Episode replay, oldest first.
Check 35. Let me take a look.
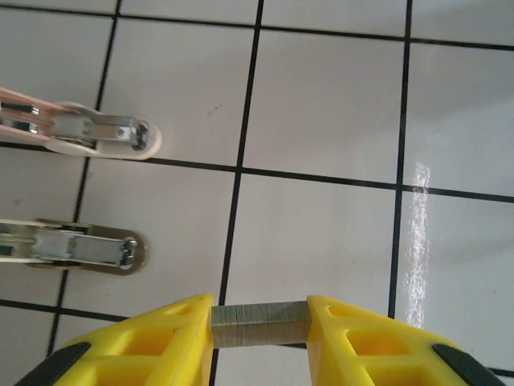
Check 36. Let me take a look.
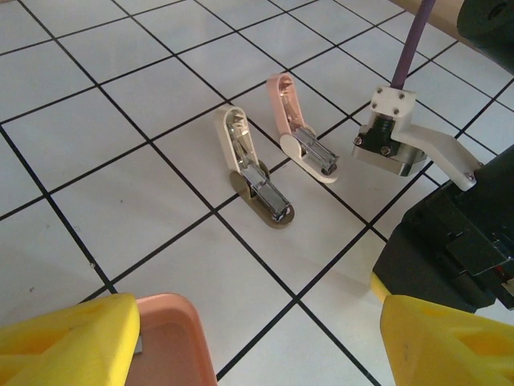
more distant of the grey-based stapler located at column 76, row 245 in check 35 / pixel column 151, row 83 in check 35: pixel column 151, row 83 in check 35
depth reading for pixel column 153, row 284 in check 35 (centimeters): 19
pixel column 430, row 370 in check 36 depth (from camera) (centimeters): 7
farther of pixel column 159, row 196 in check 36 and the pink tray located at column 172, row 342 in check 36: pixel column 159, row 196 in check 36
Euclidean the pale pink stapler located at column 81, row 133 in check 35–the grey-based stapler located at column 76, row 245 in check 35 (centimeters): 7
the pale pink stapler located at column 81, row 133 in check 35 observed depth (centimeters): 19
